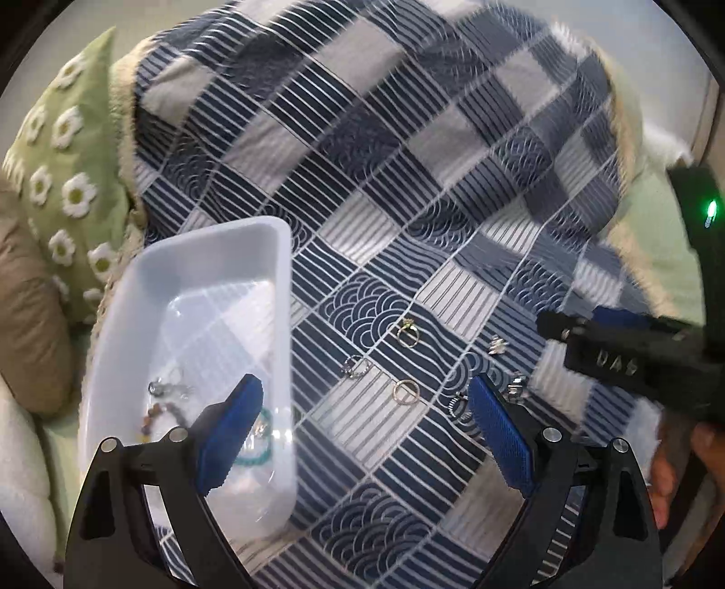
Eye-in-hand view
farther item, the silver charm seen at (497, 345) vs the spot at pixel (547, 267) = spot at pixel (547, 267)
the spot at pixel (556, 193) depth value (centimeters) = 30.2
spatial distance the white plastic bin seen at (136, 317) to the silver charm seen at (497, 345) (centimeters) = 38.8
